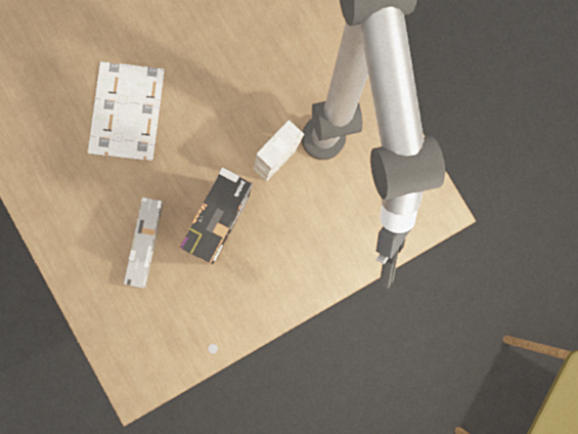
- distance camera to the book at (126, 111): 1.31 m
- Euclidean the book at (126, 111)–the box at (217, 216): 0.39 m
- pixel (437, 103) depth: 2.32 m
